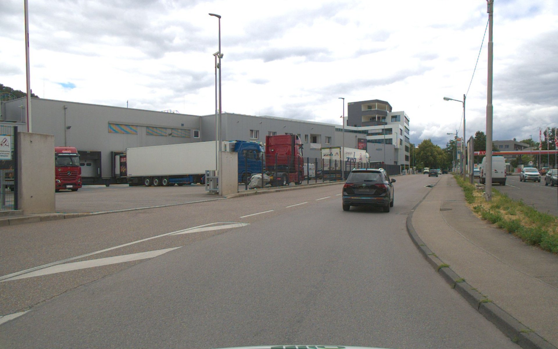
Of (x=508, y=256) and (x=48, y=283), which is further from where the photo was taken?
(x=508, y=256)

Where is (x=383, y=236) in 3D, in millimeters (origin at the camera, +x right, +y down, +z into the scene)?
(2342, 1442, 10984)

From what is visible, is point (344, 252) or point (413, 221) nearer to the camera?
point (344, 252)

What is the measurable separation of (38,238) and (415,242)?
7.89 m

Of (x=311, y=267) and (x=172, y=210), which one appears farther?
(x=172, y=210)

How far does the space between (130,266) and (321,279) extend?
10.1 feet

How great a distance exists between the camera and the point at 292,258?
8.09 m

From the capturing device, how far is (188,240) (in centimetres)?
1025

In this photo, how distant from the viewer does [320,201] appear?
75.5 feet

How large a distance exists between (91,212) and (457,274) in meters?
11.3

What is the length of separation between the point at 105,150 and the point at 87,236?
5556cm

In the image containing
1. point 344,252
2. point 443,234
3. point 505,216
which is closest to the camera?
point 344,252

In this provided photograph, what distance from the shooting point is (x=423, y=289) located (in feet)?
20.2

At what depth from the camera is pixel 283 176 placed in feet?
109

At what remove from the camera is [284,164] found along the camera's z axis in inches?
1481

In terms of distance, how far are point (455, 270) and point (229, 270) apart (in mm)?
3363

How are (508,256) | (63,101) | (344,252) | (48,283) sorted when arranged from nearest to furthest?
(48,283)
(508,256)
(344,252)
(63,101)

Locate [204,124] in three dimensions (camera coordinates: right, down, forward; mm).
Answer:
(-12524, -7175, 73982)

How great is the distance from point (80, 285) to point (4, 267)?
67.4 inches

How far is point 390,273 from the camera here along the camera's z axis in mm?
7049

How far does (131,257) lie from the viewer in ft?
26.7

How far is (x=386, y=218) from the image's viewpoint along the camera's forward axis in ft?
49.7

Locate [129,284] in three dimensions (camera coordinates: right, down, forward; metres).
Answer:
(-2.04, 1.43, 6.20)
